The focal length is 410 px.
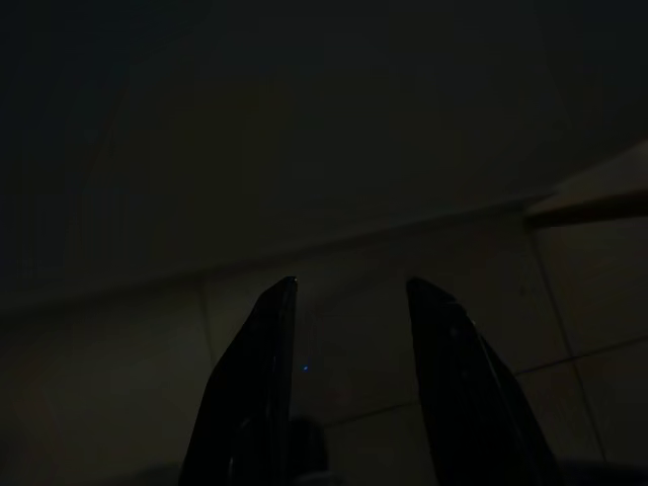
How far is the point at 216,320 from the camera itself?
639 millimetres

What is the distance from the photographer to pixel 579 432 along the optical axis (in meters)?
0.652

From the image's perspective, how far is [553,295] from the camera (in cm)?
69.8

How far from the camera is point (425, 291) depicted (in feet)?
0.323

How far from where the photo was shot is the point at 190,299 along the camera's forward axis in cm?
64.1

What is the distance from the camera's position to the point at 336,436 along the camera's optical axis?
614 mm

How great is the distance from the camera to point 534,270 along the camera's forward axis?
2.309 ft

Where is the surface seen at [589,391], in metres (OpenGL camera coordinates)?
(0.443, -0.242, -0.668)

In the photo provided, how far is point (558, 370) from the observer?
0.671 metres

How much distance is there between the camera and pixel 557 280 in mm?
704
